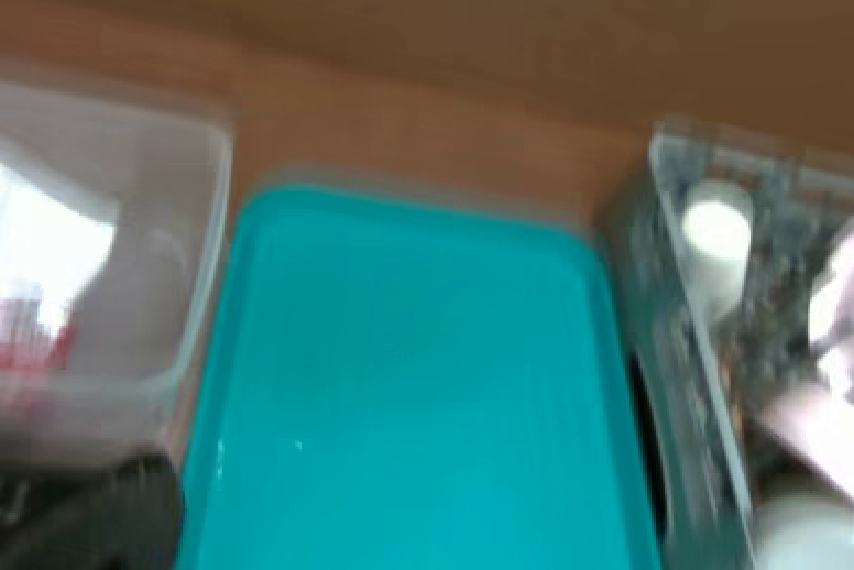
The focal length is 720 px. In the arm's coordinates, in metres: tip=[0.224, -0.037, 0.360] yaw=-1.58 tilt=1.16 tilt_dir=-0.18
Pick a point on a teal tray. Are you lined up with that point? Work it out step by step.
Teal tray: pixel (417, 368)
Going straight down, the gripper lands: below the image
Offset right in the image ≈ 0.060 m
Offset up in the image ≈ 0.216 m
Image right, in the arm's axes = (cos(yaw), sin(yaw)) = (cos(-1.58), sin(-1.58)) = (-0.009, -1.000)
Image up, in the arm's axes = (-sin(yaw), cos(yaw)) = (1.000, -0.009)
Move = offset right × image right + offset up × image up = 0.060 × (-0.009, -1.000) + 0.216 × (1.000, -0.009) = (0.215, -0.062) m
Target = tip + move = (0.224, -0.037) + (0.215, -0.062) = (0.439, -0.099) m
Distance to move = √(0.215² + (-0.062)²) = 0.224 m
Lined up (within 0.02 m)? 0.224 ≥ 0.02, so no
